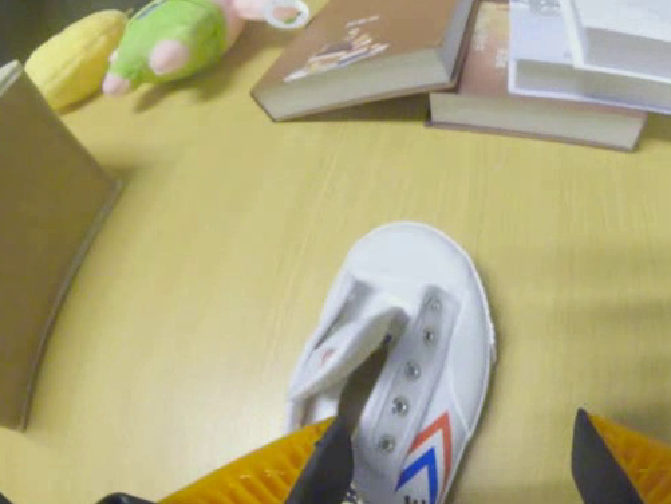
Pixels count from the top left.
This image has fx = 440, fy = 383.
[request] What's the distance from my viewpoint to the spot at [548, 369] (millimeters)? Just the number.
[reply] 225
[request] What's the distance from my viewpoint to the spot at [300, 7] (millimeters)? Just the number.
[reply] 406
[request] What's the distance from my viewpoint to the spot at [291, 456] (millimeters)? Just the number.
[reply] 123
[request] What's the distance from my viewpoint to the spot at [505, 129] (millimeters)? Just the number.
[reply] 314
[request] What's the distance from my viewpoint to the spot at [243, 15] (millimeters)? Just the number.
[reply] 411
